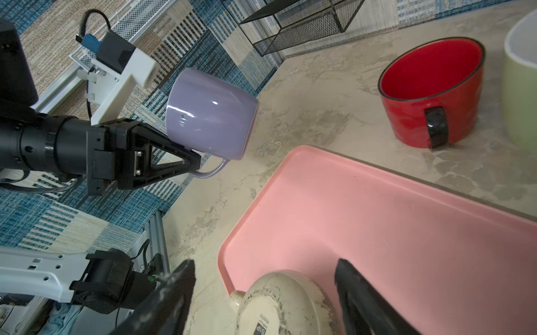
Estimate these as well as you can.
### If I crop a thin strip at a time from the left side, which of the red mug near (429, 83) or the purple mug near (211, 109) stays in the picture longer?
the red mug

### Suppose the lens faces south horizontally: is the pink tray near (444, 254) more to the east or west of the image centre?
west

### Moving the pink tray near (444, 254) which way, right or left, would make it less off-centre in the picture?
left

